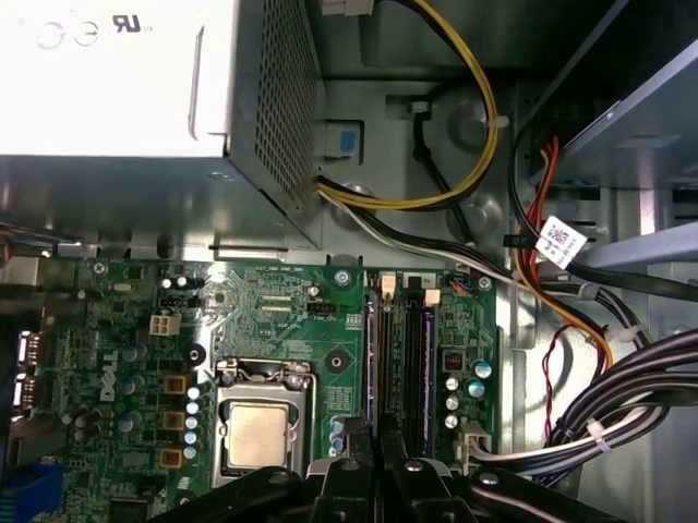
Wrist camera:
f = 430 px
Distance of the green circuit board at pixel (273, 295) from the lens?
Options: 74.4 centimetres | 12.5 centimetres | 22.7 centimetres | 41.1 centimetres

22.7 centimetres

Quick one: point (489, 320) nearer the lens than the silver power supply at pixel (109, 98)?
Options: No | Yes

No

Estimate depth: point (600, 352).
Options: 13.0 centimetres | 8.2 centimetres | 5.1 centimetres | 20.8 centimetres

20.8 centimetres

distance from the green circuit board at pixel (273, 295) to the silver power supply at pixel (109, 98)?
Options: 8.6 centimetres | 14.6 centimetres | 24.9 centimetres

14.6 centimetres

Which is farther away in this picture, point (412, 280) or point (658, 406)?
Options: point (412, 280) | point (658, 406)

point (412, 280)

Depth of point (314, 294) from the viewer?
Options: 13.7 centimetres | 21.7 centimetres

21.7 centimetres

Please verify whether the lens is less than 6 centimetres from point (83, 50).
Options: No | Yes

No

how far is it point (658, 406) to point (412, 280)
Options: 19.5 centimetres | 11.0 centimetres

11.0 centimetres

